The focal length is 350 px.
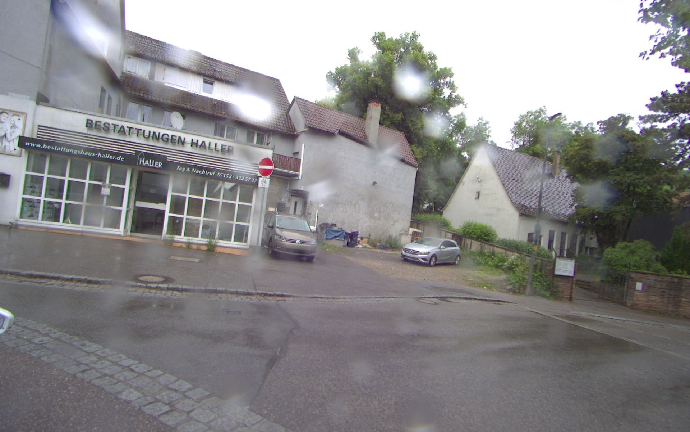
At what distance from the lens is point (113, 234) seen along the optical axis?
11032 millimetres

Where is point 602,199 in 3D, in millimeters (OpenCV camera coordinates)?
(19178, -1893, 26579)

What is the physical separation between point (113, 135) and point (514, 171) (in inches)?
1188

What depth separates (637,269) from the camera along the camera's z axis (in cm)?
1870

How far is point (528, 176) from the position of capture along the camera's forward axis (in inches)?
1264

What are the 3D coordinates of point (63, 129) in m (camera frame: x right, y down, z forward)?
(-8.75, -2.87, 10.97)

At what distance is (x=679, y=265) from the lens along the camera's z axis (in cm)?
2246

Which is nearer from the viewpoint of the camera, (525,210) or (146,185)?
(146,185)

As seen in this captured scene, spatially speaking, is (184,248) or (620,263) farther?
(620,263)

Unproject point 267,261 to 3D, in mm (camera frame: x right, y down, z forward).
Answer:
(-2645, 1158, 11797)

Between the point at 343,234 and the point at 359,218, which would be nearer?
the point at 343,234

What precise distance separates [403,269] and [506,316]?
6.90 meters

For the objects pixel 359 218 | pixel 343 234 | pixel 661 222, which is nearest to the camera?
pixel 343 234

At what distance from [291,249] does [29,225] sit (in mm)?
7879

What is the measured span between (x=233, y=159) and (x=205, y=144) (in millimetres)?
1005

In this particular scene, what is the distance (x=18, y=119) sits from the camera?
1052cm

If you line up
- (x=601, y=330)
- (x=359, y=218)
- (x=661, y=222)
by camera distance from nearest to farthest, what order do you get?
(x=601, y=330)
(x=359, y=218)
(x=661, y=222)

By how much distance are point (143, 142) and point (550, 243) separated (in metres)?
30.0

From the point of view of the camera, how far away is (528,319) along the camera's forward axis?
9.44m

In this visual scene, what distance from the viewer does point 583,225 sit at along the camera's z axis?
28120 mm

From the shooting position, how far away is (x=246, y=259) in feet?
37.7

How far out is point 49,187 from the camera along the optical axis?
36.1ft

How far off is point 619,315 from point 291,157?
64.3 feet
